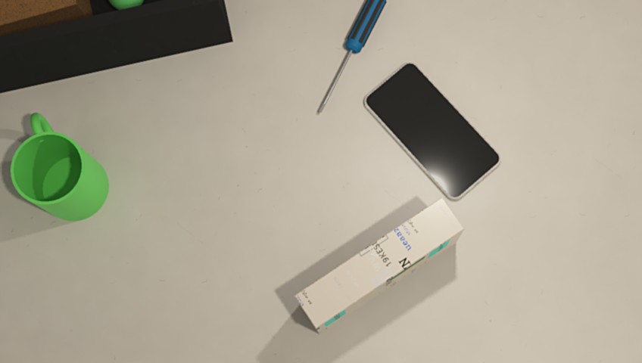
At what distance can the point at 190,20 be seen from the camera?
3.376 ft

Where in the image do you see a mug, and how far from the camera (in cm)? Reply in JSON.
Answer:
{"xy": [58, 174], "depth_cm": 108.5}

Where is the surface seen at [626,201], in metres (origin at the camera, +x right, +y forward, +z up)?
(0.327, 1.057, -0.022)

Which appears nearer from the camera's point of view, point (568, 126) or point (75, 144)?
point (75, 144)

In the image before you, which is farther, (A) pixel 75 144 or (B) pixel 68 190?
(B) pixel 68 190

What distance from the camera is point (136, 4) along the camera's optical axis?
43.20 inches

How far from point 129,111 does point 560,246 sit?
49.4cm

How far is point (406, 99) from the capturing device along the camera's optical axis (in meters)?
1.082

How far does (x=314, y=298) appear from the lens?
3.135 feet

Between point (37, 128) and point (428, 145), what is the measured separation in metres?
0.412

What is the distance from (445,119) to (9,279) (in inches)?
19.83

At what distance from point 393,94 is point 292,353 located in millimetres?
302

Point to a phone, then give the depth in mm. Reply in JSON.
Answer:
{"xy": [432, 131], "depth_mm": 1073}

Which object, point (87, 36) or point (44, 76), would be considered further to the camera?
point (44, 76)

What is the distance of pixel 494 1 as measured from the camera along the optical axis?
1.111 metres

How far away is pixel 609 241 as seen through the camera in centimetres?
104.8

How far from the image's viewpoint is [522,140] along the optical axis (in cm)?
107.6

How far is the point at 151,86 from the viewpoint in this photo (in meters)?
1.106

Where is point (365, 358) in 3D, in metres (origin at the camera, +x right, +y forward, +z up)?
(0.046, 1.033, -0.186)
